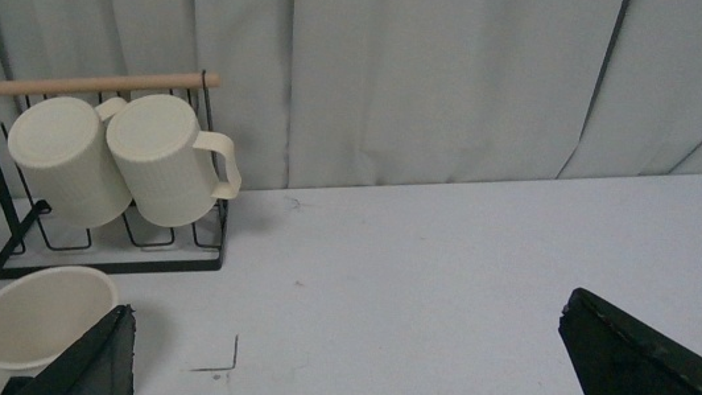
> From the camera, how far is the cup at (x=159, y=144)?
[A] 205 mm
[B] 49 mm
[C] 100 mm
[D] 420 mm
D
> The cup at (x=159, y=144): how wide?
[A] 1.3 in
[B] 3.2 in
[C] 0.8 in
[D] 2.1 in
B
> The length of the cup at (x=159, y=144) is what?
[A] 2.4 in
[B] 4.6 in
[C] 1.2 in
B
